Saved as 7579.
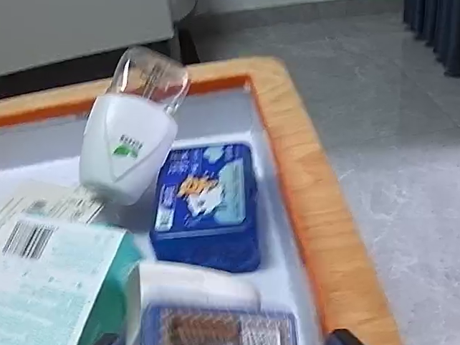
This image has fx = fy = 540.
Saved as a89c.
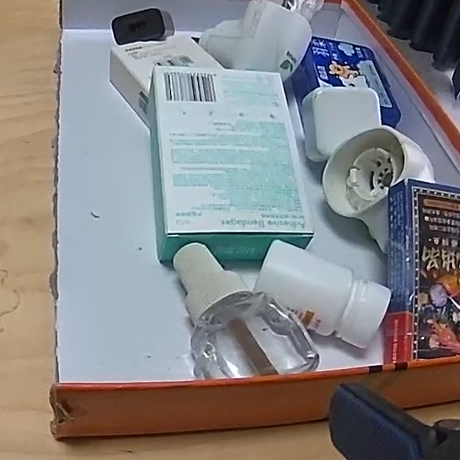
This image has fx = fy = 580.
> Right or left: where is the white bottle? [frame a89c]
right
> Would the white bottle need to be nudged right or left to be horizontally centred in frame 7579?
right
